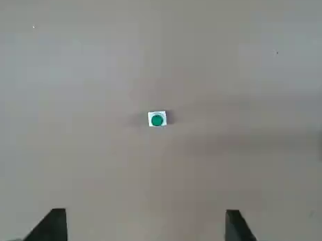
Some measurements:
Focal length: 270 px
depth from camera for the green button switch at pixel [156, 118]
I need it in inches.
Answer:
22.0 inches
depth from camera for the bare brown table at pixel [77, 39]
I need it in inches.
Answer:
23.2 inches
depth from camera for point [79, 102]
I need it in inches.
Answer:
24.0 inches
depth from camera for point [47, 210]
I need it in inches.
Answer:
25.4 inches
